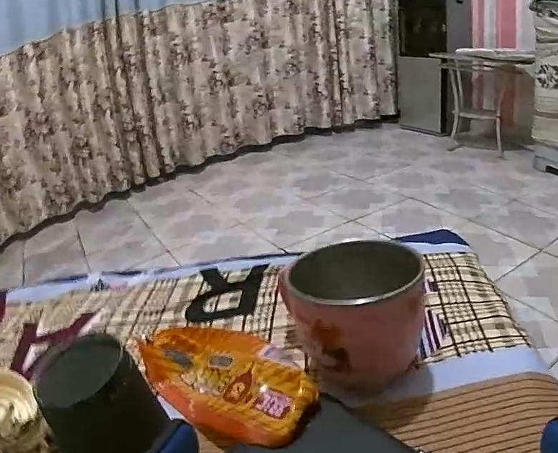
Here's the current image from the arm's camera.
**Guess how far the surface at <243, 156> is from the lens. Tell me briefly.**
The surface at <243, 156> is at a depth of 262.6 centimeters.

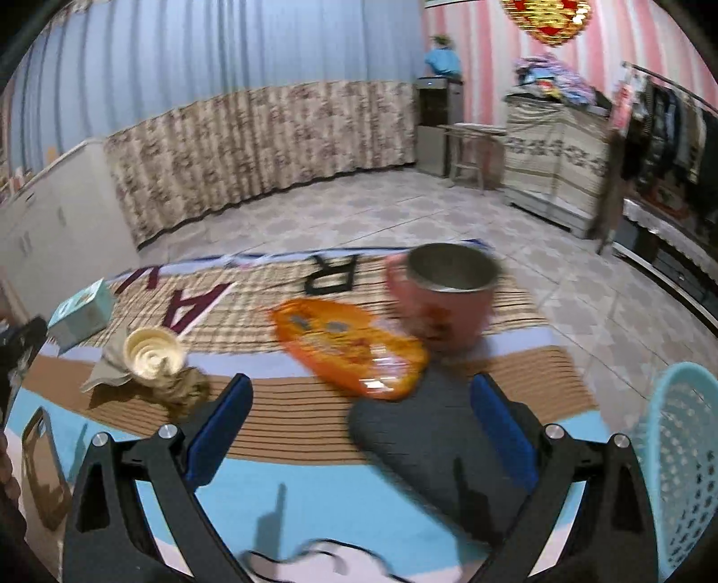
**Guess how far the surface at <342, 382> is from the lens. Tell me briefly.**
The surface at <342, 382> is at a depth of 19.1 centimeters.

